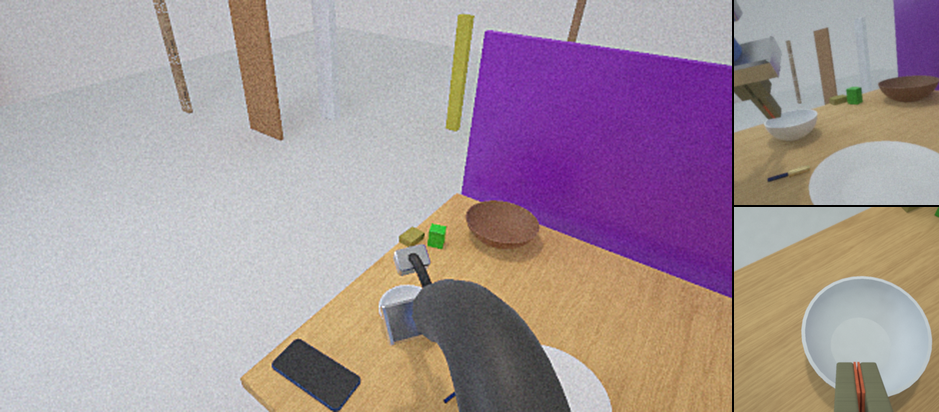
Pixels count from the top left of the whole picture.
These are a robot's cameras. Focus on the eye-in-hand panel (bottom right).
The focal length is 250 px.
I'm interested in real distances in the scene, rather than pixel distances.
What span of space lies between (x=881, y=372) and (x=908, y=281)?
11.8 cm

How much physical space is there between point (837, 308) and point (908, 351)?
81mm

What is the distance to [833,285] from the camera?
0.230 m

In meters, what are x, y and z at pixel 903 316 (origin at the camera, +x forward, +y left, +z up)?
(0.241, -0.066, -0.007)

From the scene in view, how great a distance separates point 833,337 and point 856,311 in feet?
0.121

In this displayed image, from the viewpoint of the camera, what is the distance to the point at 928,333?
0.212 meters

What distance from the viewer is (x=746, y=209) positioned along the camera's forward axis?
1.369 meters

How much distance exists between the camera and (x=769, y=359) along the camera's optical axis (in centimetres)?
23.5

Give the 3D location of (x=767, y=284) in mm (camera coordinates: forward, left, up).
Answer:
(275, 76, 28)

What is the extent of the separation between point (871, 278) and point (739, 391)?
0.157 m

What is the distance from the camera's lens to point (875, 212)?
34.2 centimetres

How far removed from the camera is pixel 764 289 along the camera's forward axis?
27.2 centimetres

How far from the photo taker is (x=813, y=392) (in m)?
0.223

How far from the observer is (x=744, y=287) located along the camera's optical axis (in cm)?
27.1

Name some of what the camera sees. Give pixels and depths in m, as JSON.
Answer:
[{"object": "bowl", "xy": [867, 331], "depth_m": 0.251}]

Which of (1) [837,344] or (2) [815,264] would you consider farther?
(2) [815,264]
